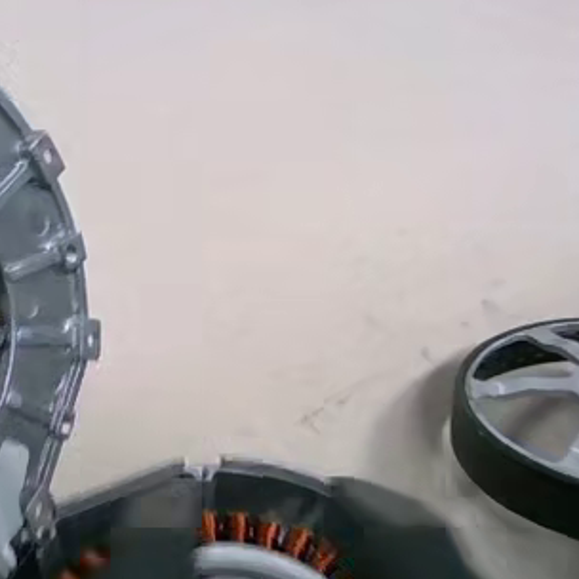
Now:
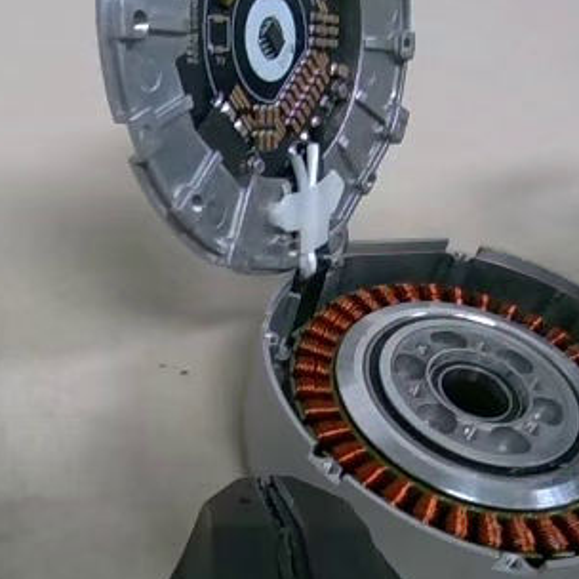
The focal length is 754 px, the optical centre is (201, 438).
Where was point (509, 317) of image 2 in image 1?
[269, 543]
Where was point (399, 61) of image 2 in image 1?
[68, 271]
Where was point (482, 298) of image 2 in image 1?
[239, 519]
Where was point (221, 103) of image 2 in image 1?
out of view
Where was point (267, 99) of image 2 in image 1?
out of view
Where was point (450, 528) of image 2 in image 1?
out of view
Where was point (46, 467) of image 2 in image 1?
out of view
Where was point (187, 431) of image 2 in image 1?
out of view
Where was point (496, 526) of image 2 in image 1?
out of view
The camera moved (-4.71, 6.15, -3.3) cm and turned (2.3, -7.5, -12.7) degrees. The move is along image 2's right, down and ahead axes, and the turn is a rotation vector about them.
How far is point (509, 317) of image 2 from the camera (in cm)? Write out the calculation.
Match in image 1: (269, 543)
Lens distortion: small
Corrected for the turn = (269, 543) rotated by (-2.3, 7.5, 12.7) degrees = (341, 600)
Disparity in y = 600 - 317 = 283 px
Pixels from centre = 600 - 438 = 162 px
Depth = (focal length * move down - pixels from centre * move ahead) / disparity = (754 * 6.15 - 162 * (-3.3)) / 283 = (4637.1 - (-534.6)) / 283 = 5171.7 / 283 = 18.3 cm
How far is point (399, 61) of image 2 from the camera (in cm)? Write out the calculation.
Match in image 1: (68, 271)
Lens distortion: small
Corrected for the turn = (68, 271) rotated by (-2.3, 7.5, 12.7) degrees = (204, 290)
Disparity in y = 290 - 61 = 229 px
Pixels from centre = 290 - 438 = -148 px
Depth = (focal length * move down - pixels from centre * move ahead) / disparity = (754 * 6.15 - (-148) * (-3.3)) / 229 = (4637.1 - 488.4) / 229 = 4148.7 / 229 = 18.1 cm
